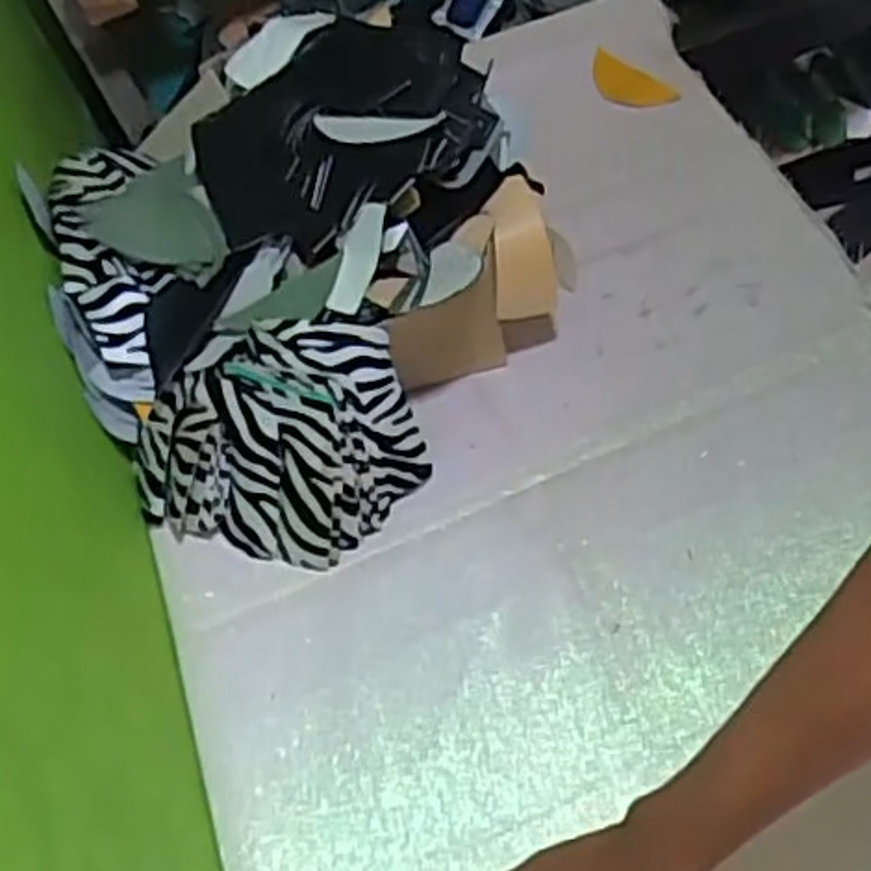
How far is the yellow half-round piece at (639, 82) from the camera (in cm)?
105.5
